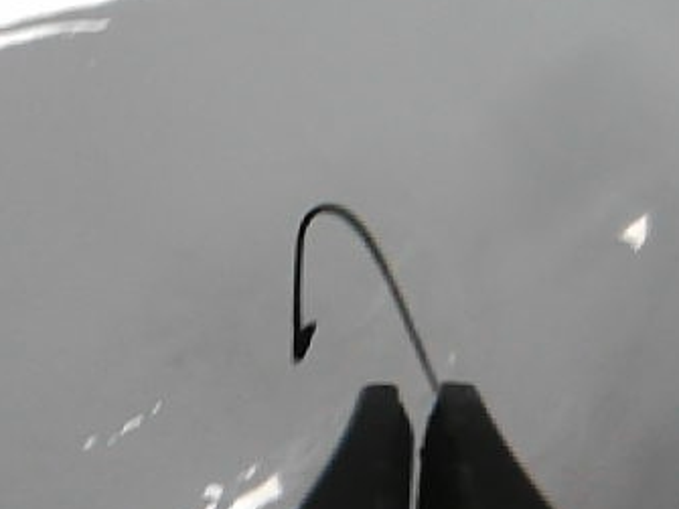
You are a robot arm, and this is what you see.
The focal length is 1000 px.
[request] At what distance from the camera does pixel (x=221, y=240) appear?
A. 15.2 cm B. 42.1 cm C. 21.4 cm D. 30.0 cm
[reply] D
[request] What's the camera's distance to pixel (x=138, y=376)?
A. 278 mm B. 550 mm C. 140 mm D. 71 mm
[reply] A
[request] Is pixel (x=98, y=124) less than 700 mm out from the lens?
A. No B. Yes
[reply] B
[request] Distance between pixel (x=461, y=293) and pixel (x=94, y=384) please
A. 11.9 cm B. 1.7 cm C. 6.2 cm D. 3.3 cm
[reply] A
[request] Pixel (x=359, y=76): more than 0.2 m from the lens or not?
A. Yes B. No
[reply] A
